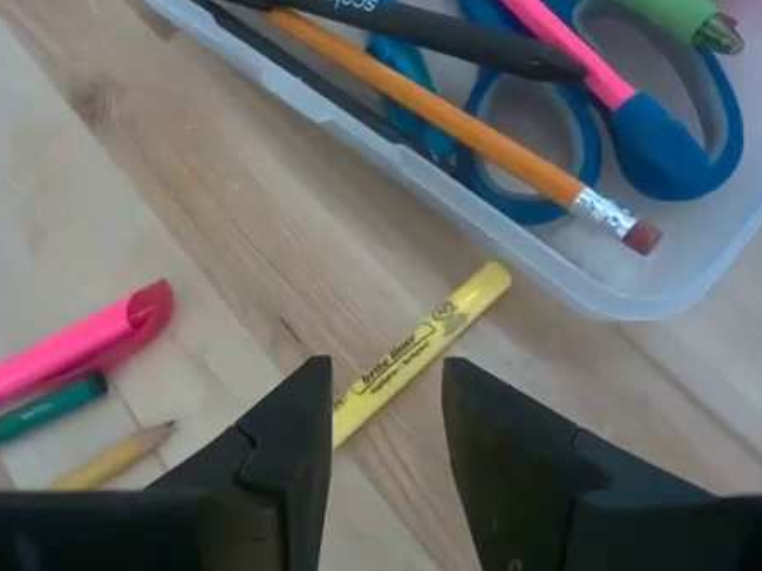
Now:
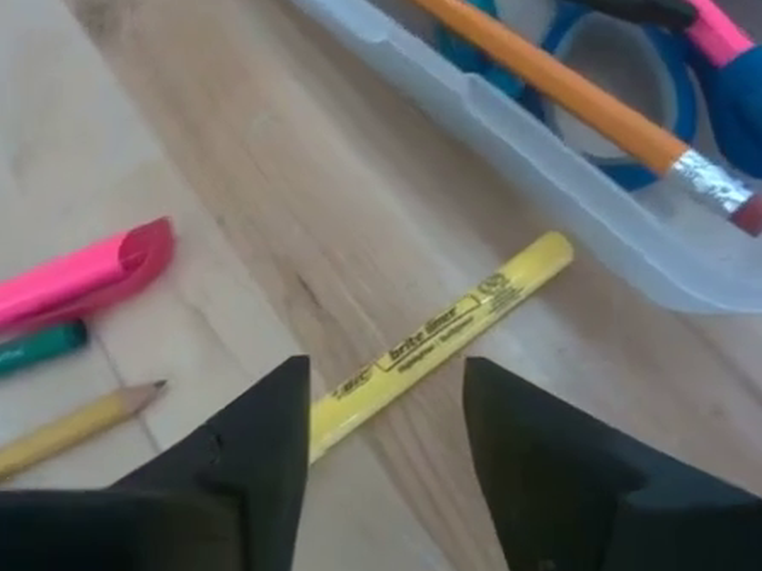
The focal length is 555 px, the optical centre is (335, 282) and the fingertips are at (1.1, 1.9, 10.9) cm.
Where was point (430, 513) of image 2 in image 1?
[411, 514]
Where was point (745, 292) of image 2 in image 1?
[642, 303]
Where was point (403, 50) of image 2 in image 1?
[345, 126]
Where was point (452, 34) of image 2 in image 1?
[394, 103]
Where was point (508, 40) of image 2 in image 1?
[437, 106]
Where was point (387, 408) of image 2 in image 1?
[366, 425]
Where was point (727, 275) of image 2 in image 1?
[626, 290]
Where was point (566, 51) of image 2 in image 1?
[486, 111]
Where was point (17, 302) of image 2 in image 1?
[45, 363]
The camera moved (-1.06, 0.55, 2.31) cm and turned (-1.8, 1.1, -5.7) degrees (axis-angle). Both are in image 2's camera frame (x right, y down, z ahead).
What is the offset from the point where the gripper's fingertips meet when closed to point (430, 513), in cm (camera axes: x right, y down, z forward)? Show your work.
In image 1: (411, 514)
Lens distortion: small
With the camera's turn undone = (411, 514) rotated by (1.8, -1.1, 5.7) degrees = (377, 499)
Disparity in x = 377 − 430 = -53 px
Pixels from centre = 377 − 335 = 42 px
Depth = (focal length × move right − pixels from centre × move ahead) / disparity = (555 × (-1.06) − 42 × 2.31) / (-53) = (-588.3 − 97.02) / (-53) = -685.32 / (-53) = 12.9 cm
Right of the camera = (x − centre x) × depth / focal length = (430 − 335) × 12.9 / 555 = 2.2 cm
Down from the camera = (y − centre y) × depth / focal length = (513 − 282) × 12.9 / 555 = 5.4 cm
Offset = (right, down, depth) − fingertips = (2.2, 5.4, 12.9) − (1.1, 1.9, 10.9) = (1.1, 3.5, 2.0) cm
If I closed now, would that point be between the fingertips? no
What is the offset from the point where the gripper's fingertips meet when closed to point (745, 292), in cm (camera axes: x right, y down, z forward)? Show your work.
In image 1: (642, 303)
Lens distortion: small
With the camera's turn undone = (642, 303) rotated by (1.8, -1.1, 5.7) degrees = (625, 315)
Disparity in x = 625 − 745 = -120 px
Pixels from centre = 625 − 335 = 290 px
Depth = (focal length × move right − pixels from centre × move ahead) / disparity = (555 × (-1.06) − 290 × 2.31) / (-120) = (-588.3 − 669.9) / (-120) = -1258.2 / (-120) = 10.5 cm
Right of the camera = (x − centre x) × depth / focal length = (745 − 335) × 10.5 / 555 = 7.8 cm
Down from the camera = (y − centre y) × depth / focal length = (292 − 282) × 10.5 / 555 = 0.2 cm
Offset = (right, down, depth) − fingertips = (7.8, 0.2, 10.5) − (1.1, 1.9, 10.9) = (6.7, -1.7, -0.4) cm
If I closed now, would that point be between the fingertips? no
